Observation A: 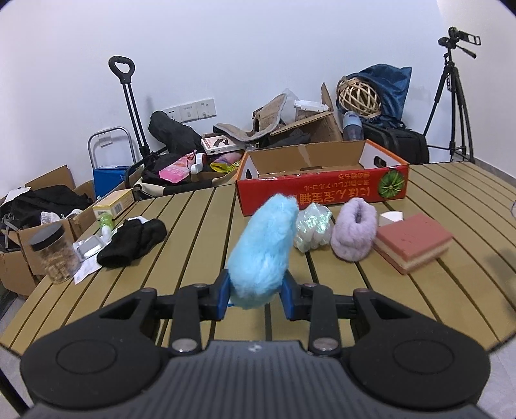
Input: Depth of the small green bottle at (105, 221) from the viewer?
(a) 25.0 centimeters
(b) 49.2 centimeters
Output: b
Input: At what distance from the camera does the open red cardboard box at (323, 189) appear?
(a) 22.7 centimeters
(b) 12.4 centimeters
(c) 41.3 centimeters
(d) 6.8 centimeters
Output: c
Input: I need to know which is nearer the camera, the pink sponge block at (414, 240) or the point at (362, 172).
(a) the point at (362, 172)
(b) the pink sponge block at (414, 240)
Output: b
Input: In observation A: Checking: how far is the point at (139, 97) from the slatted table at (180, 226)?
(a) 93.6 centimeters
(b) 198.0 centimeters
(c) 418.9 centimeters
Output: a
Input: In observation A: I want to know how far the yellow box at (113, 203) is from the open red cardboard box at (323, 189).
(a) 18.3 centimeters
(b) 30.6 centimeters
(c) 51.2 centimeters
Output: c
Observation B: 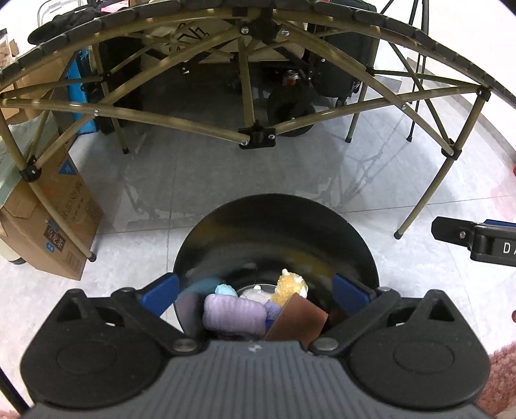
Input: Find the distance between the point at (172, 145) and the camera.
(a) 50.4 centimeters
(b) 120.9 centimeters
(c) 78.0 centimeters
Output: c
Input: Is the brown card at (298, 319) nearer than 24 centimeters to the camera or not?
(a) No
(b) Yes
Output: a
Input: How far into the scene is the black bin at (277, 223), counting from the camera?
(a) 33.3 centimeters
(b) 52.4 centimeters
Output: a
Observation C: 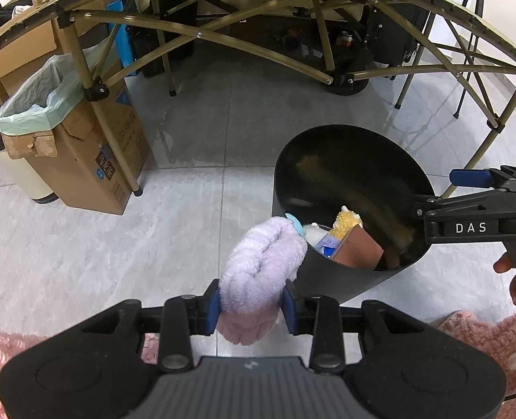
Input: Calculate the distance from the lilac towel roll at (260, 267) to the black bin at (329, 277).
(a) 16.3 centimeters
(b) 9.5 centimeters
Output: a
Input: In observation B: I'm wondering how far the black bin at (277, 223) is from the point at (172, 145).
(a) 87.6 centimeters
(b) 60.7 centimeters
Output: b
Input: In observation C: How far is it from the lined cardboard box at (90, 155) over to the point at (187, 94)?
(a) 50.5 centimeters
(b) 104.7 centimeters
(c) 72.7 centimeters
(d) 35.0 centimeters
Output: a
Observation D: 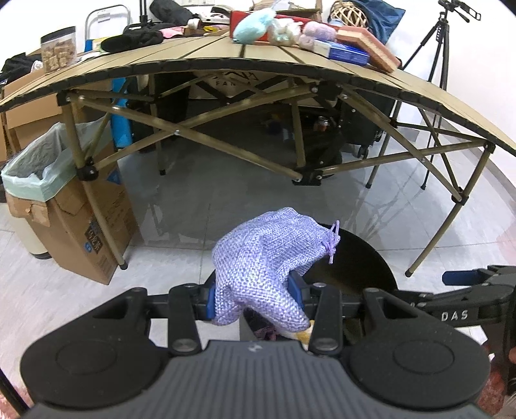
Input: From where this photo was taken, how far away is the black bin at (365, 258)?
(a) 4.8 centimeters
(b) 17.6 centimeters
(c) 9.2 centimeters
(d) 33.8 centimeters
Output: d
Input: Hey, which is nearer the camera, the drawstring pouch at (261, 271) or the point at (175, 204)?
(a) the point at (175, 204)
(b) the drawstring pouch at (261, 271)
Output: b
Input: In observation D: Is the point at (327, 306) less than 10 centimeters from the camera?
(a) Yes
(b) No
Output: a
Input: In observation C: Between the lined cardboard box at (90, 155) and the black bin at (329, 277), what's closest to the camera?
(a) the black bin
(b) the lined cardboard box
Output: a
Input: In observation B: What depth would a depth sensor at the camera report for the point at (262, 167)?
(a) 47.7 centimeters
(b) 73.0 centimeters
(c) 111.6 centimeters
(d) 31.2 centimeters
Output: b
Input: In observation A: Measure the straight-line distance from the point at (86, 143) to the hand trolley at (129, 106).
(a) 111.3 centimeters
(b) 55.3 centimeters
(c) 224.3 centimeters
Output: b
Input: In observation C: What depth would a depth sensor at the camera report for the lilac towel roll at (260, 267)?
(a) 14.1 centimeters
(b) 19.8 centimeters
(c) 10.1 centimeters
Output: a
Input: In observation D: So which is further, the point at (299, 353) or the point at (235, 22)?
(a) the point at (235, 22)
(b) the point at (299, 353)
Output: a
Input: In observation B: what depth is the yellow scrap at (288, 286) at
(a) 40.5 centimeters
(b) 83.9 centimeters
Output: a
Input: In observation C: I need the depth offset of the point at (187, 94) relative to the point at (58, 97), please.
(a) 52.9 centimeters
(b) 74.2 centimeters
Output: a
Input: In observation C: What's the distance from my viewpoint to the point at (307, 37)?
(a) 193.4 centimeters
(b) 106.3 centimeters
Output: b
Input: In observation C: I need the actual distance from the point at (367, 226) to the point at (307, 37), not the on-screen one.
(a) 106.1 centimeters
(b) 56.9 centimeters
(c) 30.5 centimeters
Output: a
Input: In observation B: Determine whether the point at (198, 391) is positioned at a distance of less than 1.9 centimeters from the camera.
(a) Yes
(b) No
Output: b
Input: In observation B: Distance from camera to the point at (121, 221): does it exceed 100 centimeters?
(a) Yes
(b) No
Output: b
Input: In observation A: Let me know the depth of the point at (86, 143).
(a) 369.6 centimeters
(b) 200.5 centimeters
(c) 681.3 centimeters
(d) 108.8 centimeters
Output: d
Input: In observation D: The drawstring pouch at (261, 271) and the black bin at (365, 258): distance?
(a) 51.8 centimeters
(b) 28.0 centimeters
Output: b
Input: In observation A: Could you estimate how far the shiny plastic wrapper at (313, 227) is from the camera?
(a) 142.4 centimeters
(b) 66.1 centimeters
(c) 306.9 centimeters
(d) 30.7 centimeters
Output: d
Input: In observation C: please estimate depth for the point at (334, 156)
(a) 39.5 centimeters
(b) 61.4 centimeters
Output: a
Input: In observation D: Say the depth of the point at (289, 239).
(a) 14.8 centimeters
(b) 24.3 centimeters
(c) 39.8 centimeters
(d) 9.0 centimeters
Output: a
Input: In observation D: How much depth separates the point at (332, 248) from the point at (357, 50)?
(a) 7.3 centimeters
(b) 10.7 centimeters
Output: b
